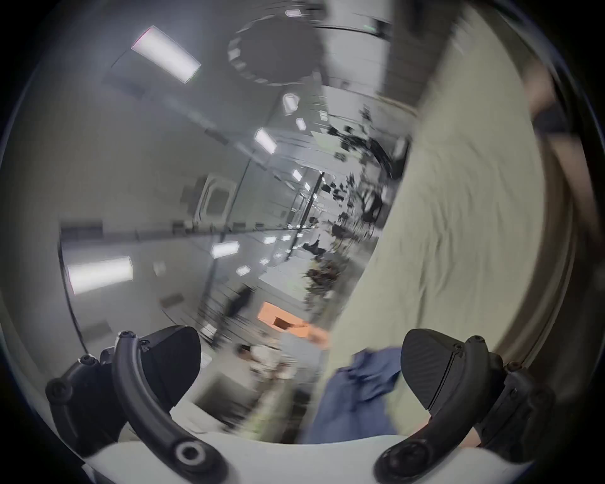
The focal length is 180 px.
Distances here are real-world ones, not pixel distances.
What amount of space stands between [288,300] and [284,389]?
6.47 m

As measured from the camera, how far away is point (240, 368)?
19.361 ft

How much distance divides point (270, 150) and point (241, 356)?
5.32 m

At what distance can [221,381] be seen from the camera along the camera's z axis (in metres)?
5.18

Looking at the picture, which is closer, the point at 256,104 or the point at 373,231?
the point at 373,231

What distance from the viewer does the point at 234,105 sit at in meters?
4.64

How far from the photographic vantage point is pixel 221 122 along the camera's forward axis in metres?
4.57

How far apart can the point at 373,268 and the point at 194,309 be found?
8.61 meters

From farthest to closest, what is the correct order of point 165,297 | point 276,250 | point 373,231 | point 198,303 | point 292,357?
point 276,250 > point 198,303 > point 165,297 > point 373,231 > point 292,357

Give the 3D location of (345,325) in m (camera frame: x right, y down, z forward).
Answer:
(0.268, 0.514, 1.021)

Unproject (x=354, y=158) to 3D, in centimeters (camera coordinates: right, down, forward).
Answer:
(189.5, -305.6, 588.8)

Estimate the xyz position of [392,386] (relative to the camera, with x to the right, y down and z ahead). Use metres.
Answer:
(0.212, 0.336, 0.295)

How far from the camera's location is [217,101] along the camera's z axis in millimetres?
3965

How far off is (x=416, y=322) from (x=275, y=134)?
768.2cm

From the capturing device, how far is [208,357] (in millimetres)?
5849

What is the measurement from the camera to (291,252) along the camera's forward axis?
9235mm

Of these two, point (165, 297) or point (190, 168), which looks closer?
point (190, 168)

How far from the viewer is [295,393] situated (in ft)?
4.36

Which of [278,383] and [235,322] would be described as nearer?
[278,383]

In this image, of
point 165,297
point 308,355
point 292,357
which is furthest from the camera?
point 165,297

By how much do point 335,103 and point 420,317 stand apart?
12.381 feet

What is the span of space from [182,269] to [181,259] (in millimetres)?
459

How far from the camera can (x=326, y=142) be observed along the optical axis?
14.253ft
